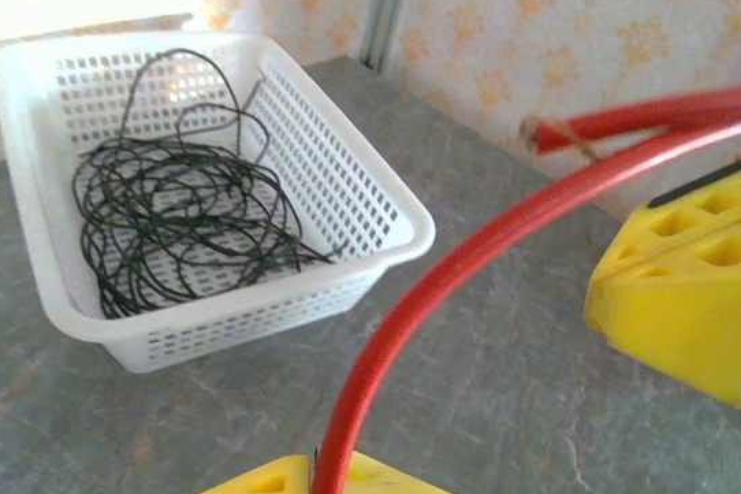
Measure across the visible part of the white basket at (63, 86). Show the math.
True span: about 26.7 cm
Edge pixels: (22, 224), (358, 132)
Span in the image = sqrt((358 - 22)^2 + (224 - 132)^2) = 348 px
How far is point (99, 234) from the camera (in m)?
0.462
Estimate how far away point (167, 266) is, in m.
0.453
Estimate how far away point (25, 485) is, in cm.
32.7
